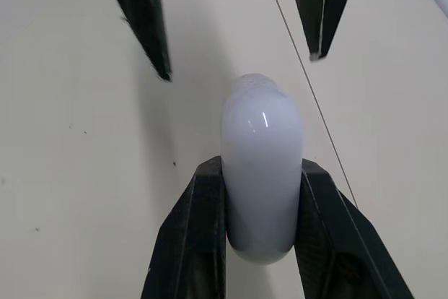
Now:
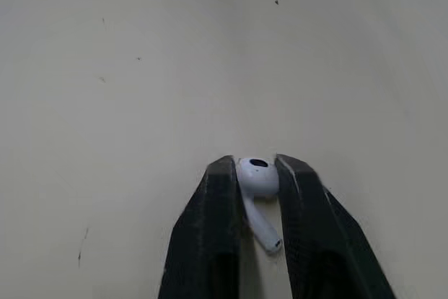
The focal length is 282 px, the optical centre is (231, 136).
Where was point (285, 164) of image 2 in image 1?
on the gripper
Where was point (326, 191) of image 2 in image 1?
on the gripper
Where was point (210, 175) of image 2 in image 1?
on the gripper
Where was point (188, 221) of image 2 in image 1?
on the gripper
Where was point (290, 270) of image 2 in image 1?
on the gripper
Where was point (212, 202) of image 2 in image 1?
on the gripper
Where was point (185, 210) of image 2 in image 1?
on the gripper
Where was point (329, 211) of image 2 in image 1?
on the gripper
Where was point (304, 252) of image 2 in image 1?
on the gripper
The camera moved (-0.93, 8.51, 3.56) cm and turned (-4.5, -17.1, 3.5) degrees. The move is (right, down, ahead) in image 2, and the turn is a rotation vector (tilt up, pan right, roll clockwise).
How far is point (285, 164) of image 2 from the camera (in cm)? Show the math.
Same point in image 1: it moves with the camera, so can't triangulate
Estimated depth ~ 8.7 cm
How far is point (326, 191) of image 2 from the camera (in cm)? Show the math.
Same point in image 1: it moves with the camera, so can't triangulate
Estimated depth ~ 7.4 cm
